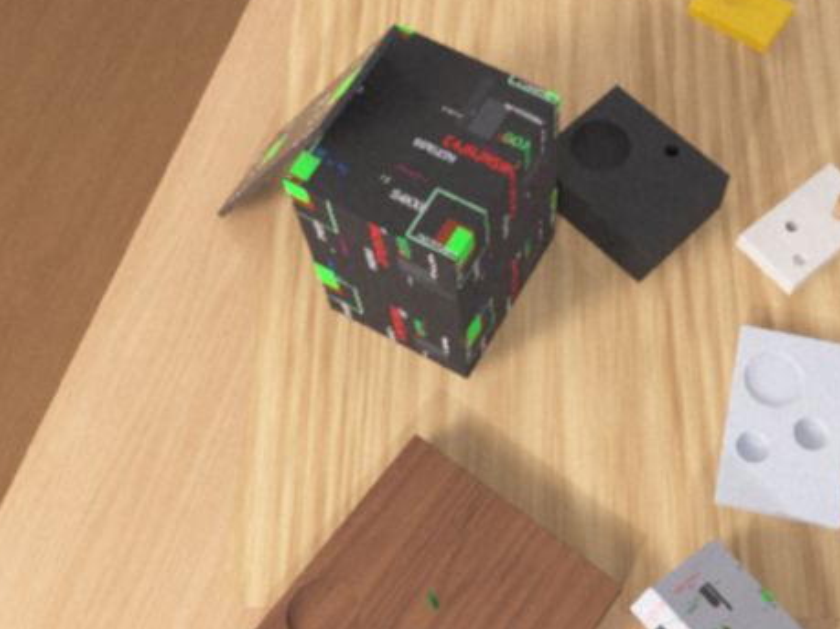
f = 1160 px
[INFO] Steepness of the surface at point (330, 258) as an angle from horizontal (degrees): 90°
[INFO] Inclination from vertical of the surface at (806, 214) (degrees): 89°
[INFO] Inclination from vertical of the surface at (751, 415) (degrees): 90°
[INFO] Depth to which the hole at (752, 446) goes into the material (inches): 0.3 inches
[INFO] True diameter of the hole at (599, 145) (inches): 1.6 inches
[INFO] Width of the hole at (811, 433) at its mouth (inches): 0.9 inches
